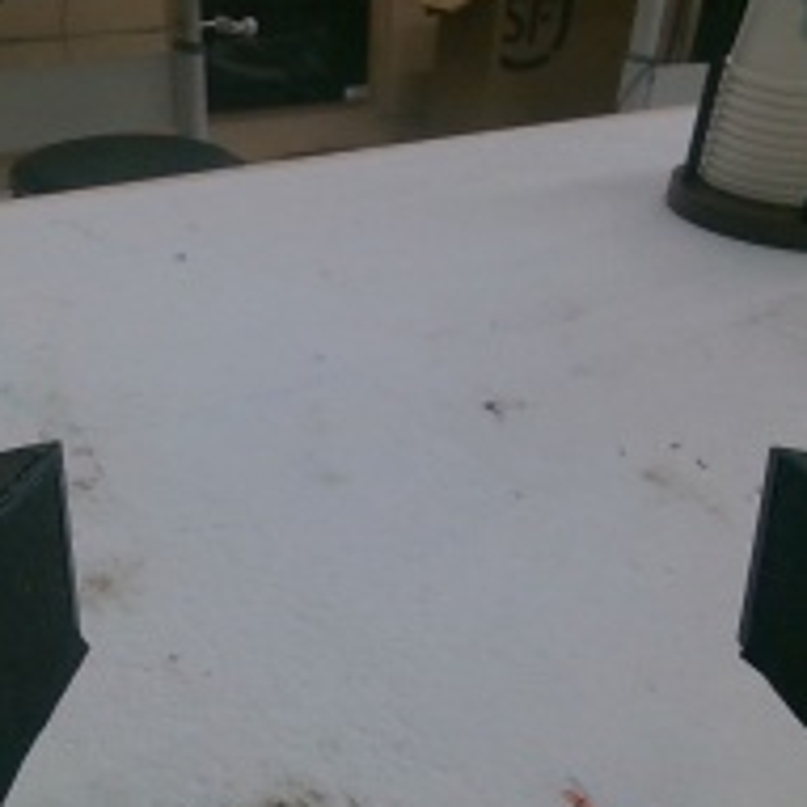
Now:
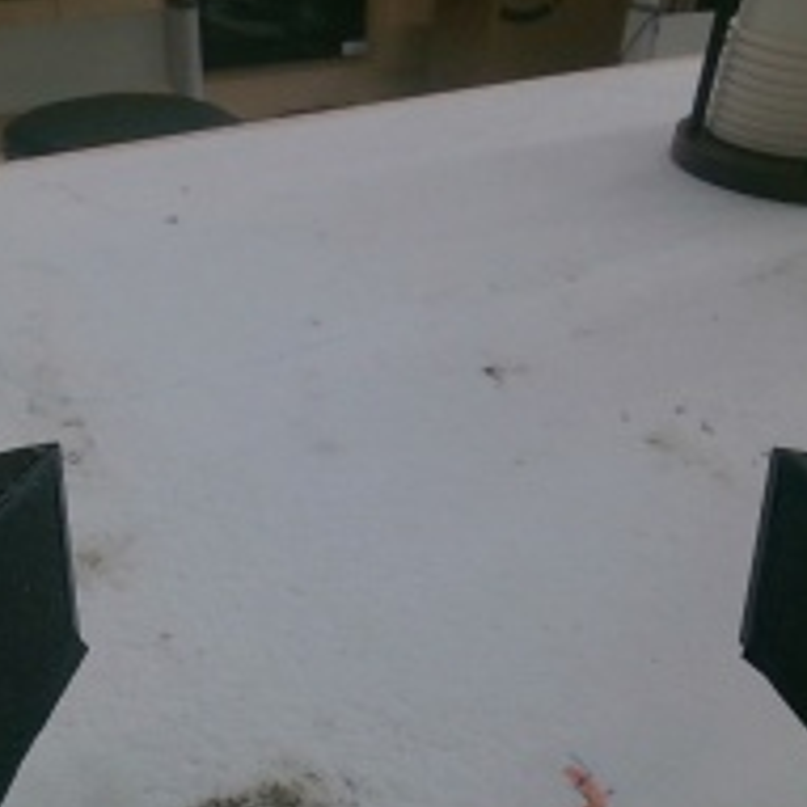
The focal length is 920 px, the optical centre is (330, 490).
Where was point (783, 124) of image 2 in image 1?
[774, 172]
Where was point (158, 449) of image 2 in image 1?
[166, 478]
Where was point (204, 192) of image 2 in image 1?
[212, 230]
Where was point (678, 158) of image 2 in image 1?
[672, 204]
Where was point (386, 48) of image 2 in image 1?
[387, 94]
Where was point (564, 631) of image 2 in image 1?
[562, 658]
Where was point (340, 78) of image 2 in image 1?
[342, 122]
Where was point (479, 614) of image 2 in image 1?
[480, 641]
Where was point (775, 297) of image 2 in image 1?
[768, 339]
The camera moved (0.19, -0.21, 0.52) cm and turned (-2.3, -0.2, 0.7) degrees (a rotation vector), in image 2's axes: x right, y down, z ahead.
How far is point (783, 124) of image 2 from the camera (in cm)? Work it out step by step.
In image 1: (774, 172)
Lens distortion: small
Corrected for the turn = (774, 172) rotated by (2.3, 0.2, -0.7) degrees = (780, 124)
Parallax in x = 780 - 783 = -3 px, too small to triangulate
Depth ≈ 38.0 cm
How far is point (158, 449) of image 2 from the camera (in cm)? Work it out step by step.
In image 1: (166, 478)
Lens distortion: small
Corrected for the turn = (166, 478) rotated by (2.3, 0.2, -0.7) degrees = (169, 443)
Parallax in x = 169 - 158 = 11 px
Pixels from centre = 169 - 330 = -161 px
Depth = (focal length * move right - pixels from centre * move ahead) / parallax = (920 * 0.19 - (-161) * 0.52) / 11 = (174.8 - (-83.72)) / 11 = 258.52 / 11 = 23.5 cm
